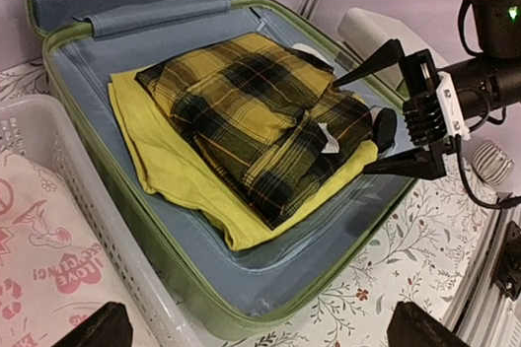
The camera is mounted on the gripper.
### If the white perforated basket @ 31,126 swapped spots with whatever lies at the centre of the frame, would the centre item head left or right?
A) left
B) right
A

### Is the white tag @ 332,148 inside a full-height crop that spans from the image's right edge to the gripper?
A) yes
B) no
A

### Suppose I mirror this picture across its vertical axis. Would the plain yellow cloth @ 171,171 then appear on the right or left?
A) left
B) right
B

